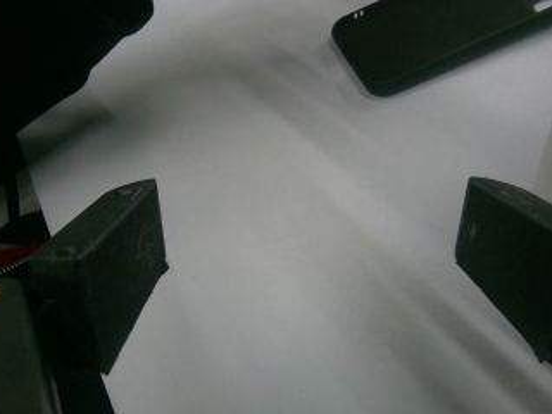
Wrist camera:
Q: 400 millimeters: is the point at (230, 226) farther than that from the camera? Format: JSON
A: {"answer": false}
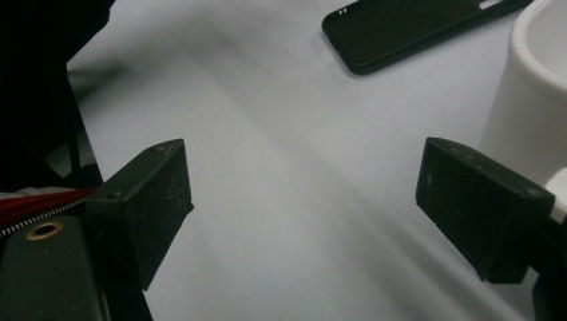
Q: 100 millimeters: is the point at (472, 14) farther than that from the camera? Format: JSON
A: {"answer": true}
